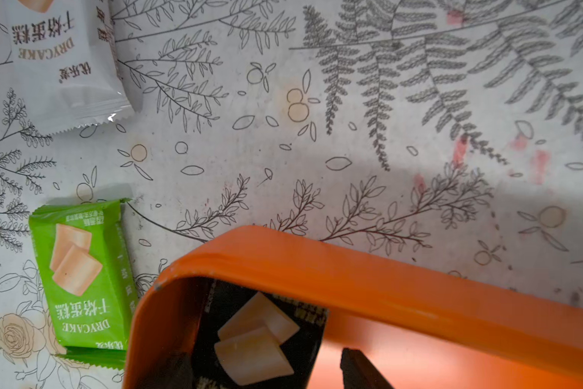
In this image, is the green packet at 81,250 narrower than 20mm?
Answer:
No.
How far off is the white packet at 60,30 from whoever took this picture?
Answer:
~111mm.
I'd like the real length of the green packet at 81,250, please.
Answer:
~75mm.
how far away is the green packet at 81,250 from the camera in this shot
Answer:
~120mm.
